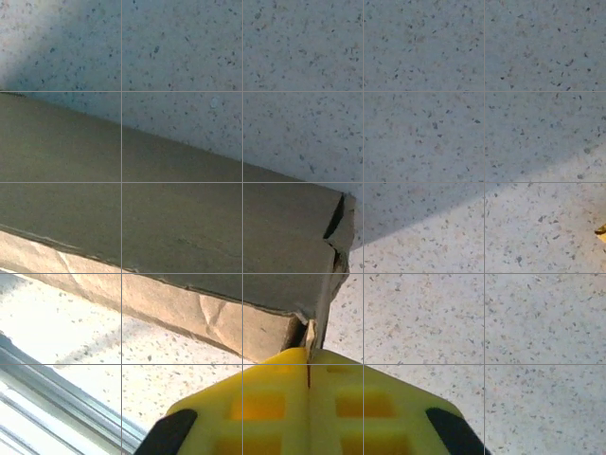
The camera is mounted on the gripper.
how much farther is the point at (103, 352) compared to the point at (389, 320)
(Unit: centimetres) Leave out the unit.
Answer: 4.7
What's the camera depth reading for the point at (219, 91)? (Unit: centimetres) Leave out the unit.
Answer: 28.5
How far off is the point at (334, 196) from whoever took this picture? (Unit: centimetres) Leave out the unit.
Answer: 26.4
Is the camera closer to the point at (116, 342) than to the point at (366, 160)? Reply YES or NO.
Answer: NO
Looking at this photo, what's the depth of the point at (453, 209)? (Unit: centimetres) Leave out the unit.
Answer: 26.5
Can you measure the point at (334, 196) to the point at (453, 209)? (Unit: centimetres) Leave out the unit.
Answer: 8.5
